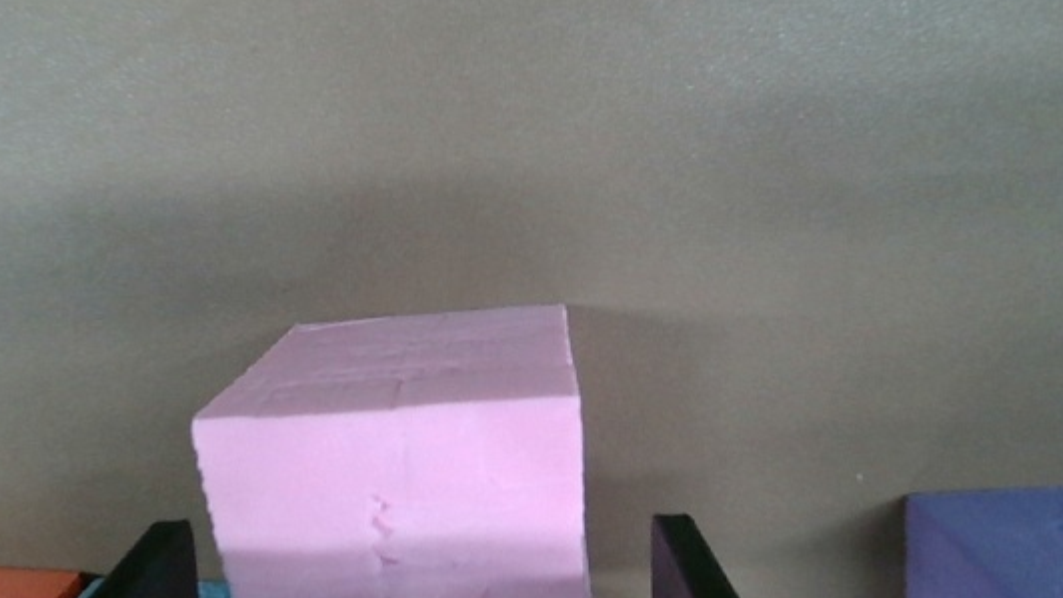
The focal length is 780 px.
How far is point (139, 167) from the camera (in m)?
0.18
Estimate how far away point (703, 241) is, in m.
0.17
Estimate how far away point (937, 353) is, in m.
0.17
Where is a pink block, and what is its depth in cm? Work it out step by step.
Pixel: (403, 515)
Opposite edges: (218, 540), (583, 515)
Size in the image = √((583 - 218)² + (540 - 515)²) = 366 px
Real size ≈ 6.0 cm
Distance from the camera = focal length × real size / size in the image = 780 × 6.0 / 366 = 12.8 cm
